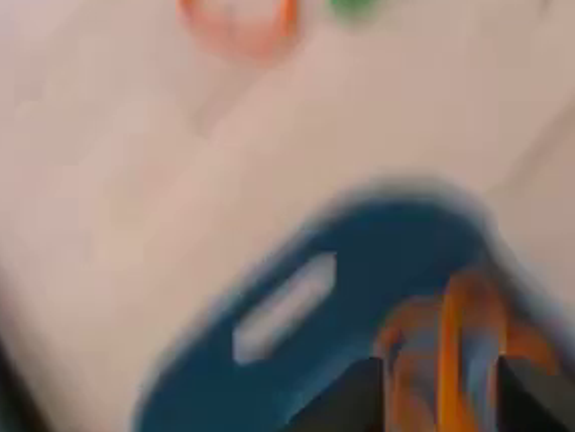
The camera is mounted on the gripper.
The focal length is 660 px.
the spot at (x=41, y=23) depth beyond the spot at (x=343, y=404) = 8.6 inches.
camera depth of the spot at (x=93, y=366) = 9.4 inches.
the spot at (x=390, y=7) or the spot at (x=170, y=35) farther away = The spot at (x=170, y=35).
